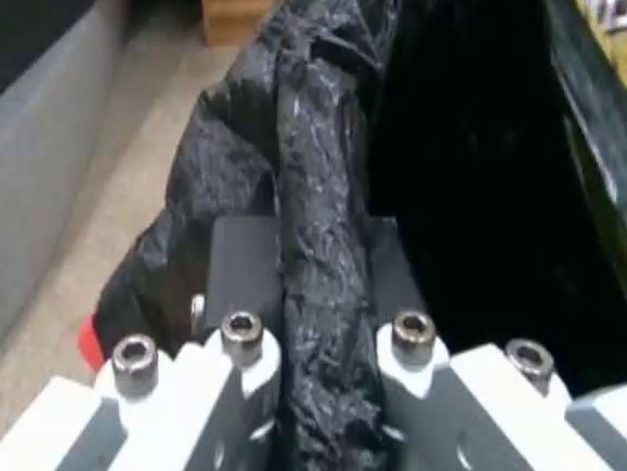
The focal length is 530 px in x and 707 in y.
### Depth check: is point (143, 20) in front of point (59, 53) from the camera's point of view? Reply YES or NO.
NO

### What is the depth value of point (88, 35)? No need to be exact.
about 32 inches

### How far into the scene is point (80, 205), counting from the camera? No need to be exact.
about 31 inches

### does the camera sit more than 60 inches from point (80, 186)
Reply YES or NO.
NO

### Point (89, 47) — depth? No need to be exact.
about 32 inches

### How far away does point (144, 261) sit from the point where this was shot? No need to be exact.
about 5 inches

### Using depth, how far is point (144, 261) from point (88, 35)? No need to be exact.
about 31 inches

